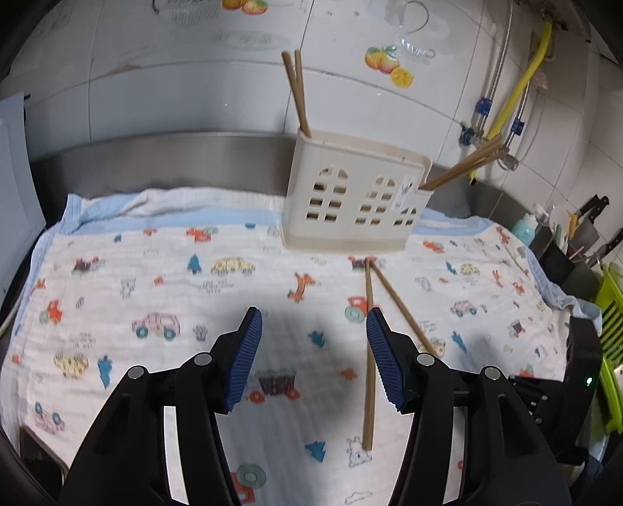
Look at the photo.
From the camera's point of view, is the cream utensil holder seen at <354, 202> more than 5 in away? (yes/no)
yes
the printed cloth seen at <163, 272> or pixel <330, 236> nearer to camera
the printed cloth seen at <163, 272>
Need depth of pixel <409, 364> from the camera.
8 cm
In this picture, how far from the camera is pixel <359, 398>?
18 cm
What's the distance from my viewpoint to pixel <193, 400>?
5 cm
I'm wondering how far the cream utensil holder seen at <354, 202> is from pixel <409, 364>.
22 cm
